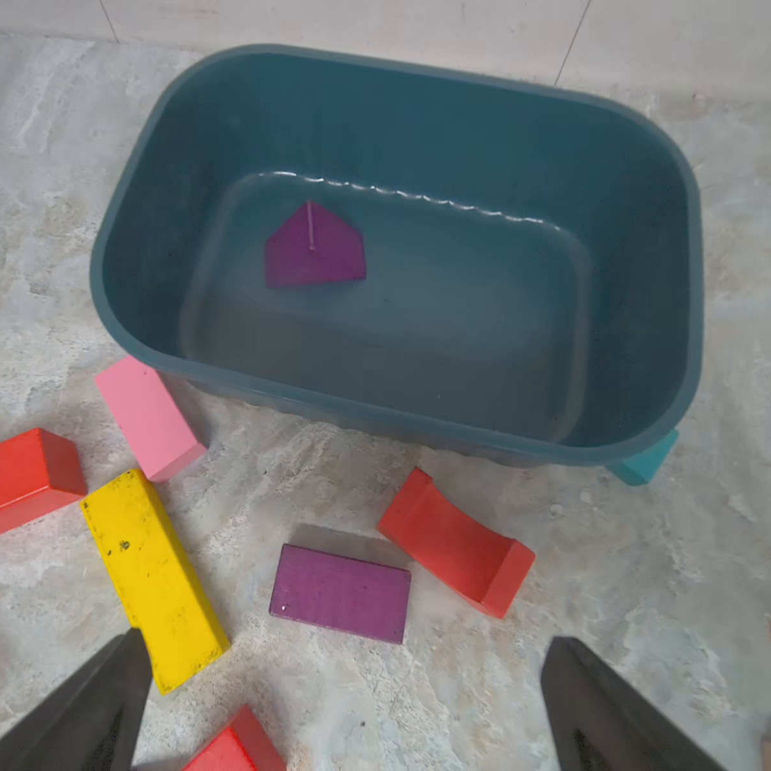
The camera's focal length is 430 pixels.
(1) Give an estimate of the overall length of the purple cube at pixel (313, 250).
A. 4 cm
B. 6 cm
Solution: B
(2) Quick question, how long is the purple brick at pixel (339, 592)?
A. 6 cm
B. 9 cm
C. 4 cm
Solution: A
(3) So how far away from us is the purple cube at pixel (313, 250) in this picture?
A. 22 cm
B. 81 cm
C. 12 cm
D. 42 cm
Solution: A
(4) What's the depth to the purple brick at pixel (339, 592)?
A. 6 cm
B. 19 cm
C. 13 cm
D. 9 cm
Solution: B
